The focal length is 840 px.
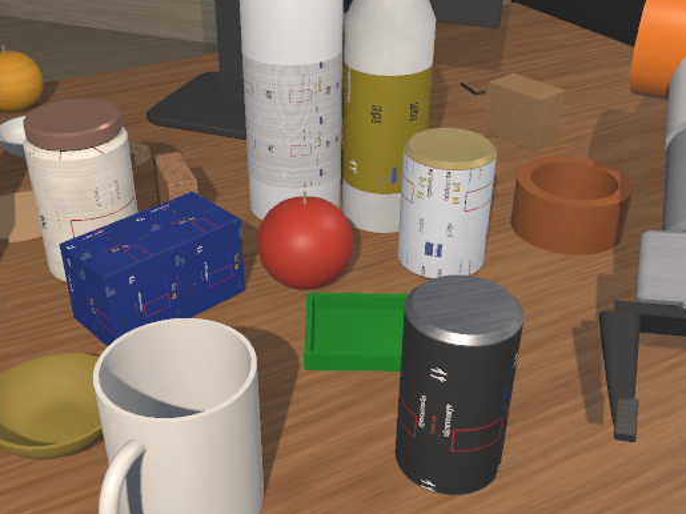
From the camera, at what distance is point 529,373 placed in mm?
611

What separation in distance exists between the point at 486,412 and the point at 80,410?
0.898ft

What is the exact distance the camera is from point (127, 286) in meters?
0.60

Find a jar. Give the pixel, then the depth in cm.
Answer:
[77, 171], 63.6 cm

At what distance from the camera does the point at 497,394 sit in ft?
1.55

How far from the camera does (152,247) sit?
2.031 feet

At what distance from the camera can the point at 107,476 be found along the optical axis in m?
0.41

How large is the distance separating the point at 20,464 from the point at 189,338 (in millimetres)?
145

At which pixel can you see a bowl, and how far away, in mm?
[43, 408], 565 mm

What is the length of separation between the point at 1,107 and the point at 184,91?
21.7 centimetres

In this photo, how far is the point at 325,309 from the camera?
0.67 m

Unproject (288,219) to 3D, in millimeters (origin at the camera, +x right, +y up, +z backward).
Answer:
(-43, 30, -660)

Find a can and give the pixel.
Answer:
[445, 201]

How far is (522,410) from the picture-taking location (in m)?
0.58

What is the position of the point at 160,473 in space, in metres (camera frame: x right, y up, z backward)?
(-0.095, -0.113, -0.436)

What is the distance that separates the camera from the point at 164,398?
1.688 ft
